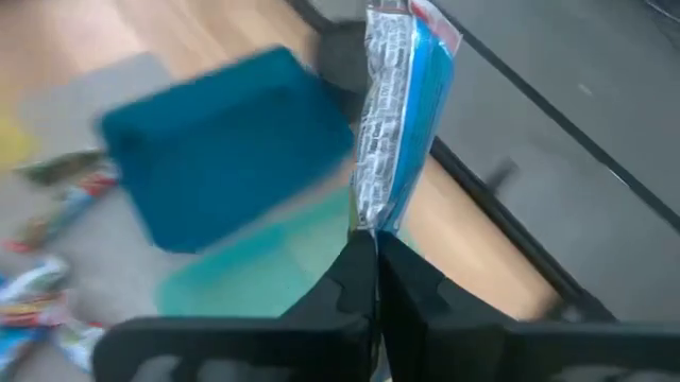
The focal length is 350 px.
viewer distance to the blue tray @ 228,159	18.1 in
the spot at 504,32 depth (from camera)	78.9 in
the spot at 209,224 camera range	16.6 in
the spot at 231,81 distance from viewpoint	18.0 in
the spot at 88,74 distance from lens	19.0 in
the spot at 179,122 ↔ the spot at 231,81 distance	3.5 in
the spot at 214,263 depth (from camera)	15.9 in
